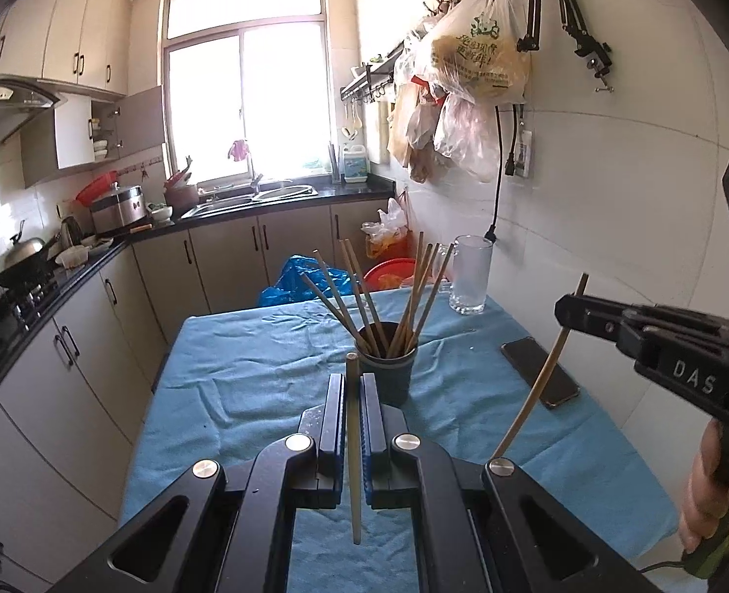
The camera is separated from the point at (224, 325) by 23.5 inches.
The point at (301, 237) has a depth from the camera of 59.4 inches.
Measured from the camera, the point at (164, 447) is 12.6 inches away.
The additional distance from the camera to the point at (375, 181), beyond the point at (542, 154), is 46.4 inches.
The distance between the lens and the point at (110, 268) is 40.2 inches.
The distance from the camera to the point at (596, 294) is 19.2 inches.
